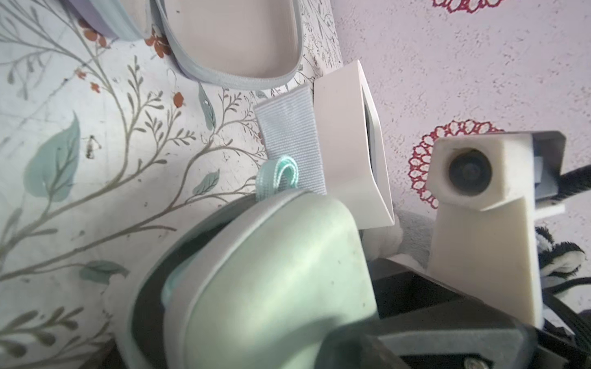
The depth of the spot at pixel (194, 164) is 134 mm.
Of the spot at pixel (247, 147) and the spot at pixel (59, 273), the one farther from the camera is the spot at pixel (247, 147).
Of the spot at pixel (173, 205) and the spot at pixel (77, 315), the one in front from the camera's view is the spot at pixel (77, 315).
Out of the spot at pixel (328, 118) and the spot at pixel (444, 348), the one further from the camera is the spot at pixel (328, 118).
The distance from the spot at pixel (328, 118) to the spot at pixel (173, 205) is 254 mm.
